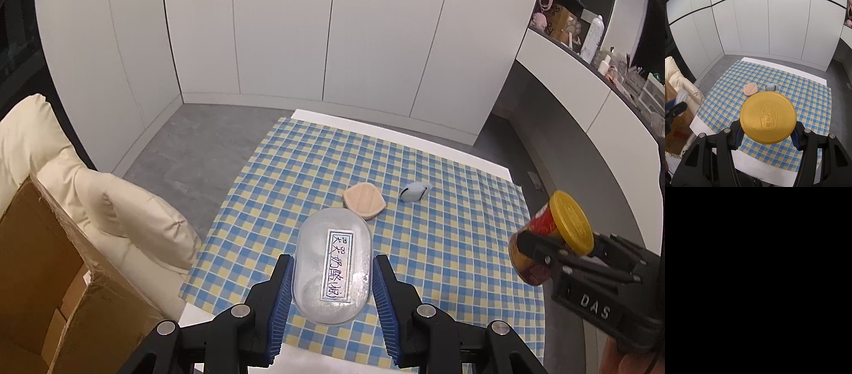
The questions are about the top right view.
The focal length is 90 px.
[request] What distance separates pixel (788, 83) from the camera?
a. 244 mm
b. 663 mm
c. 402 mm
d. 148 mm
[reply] c
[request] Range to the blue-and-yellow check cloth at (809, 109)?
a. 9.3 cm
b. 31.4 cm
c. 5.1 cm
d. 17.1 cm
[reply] b
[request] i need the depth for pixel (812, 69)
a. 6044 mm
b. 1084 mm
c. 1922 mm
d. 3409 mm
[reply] b
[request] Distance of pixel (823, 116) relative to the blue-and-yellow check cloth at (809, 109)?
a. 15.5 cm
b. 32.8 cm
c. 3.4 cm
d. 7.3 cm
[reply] d
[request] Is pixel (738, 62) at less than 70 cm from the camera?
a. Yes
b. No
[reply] a
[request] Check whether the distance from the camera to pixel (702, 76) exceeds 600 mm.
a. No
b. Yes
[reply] b
